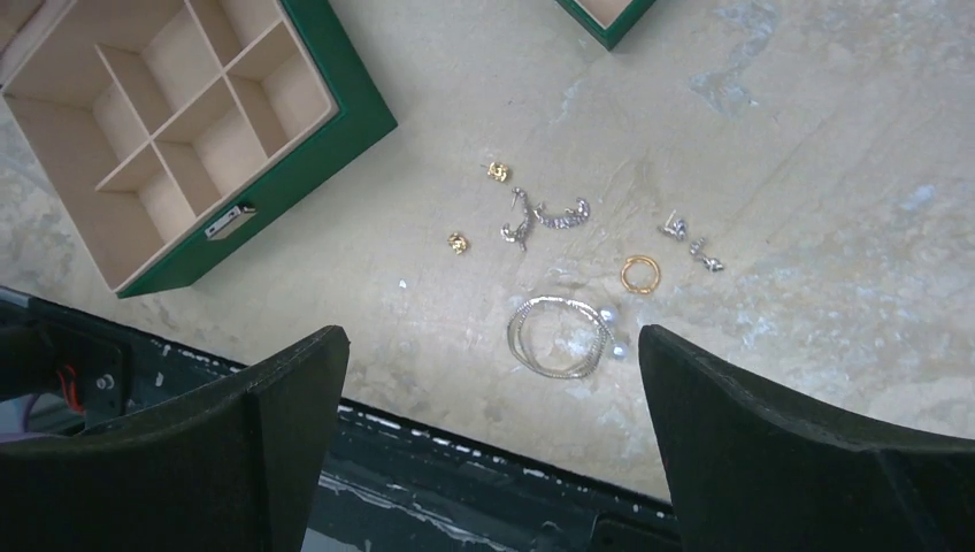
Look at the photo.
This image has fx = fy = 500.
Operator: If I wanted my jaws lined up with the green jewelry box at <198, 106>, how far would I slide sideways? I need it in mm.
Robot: Close to 202 millimeters to the left.
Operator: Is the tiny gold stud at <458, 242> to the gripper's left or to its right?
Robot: Hmm, left.
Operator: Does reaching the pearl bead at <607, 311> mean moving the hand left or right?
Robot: Looks like right.
